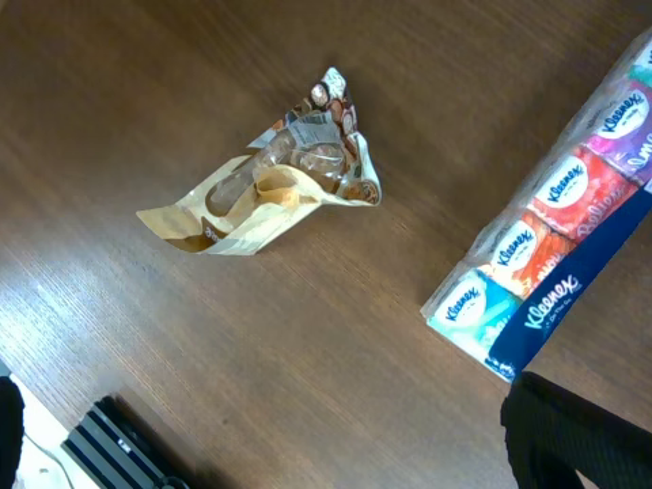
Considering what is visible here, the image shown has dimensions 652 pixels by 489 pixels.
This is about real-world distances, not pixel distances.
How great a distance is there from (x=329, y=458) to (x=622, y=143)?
0.335 meters

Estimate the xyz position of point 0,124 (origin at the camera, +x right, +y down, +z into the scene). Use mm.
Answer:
(-346, -128, 435)

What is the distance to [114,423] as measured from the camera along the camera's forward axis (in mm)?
404

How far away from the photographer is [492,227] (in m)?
0.358

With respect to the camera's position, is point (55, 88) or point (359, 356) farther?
point (55, 88)

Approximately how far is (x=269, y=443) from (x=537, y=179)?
1.037 feet

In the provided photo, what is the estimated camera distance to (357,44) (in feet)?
1.290

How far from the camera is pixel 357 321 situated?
15.50 inches

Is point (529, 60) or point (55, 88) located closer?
point (529, 60)

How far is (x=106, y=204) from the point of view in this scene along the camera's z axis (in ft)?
1.382

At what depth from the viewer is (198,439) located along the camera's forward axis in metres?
0.411

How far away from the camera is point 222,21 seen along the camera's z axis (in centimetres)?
40.7

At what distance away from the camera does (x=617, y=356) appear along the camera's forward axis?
1.215ft

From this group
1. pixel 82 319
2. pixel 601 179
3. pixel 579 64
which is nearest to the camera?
pixel 601 179

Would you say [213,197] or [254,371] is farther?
[254,371]

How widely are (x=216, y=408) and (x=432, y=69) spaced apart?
0.361m

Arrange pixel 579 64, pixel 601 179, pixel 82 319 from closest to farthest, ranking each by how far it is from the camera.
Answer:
pixel 601 179
pixel 579 64
pixel 82 319

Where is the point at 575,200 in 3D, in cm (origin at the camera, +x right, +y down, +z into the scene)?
(17.1, -3.0, 32.0)

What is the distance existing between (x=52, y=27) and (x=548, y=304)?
52.1 cm

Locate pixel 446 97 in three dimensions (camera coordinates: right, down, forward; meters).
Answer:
(0.101, -0.125, 0.385)

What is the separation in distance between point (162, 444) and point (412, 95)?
400 millimetres

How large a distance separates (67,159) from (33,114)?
0.210ft

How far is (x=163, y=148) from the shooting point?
0.414 metres
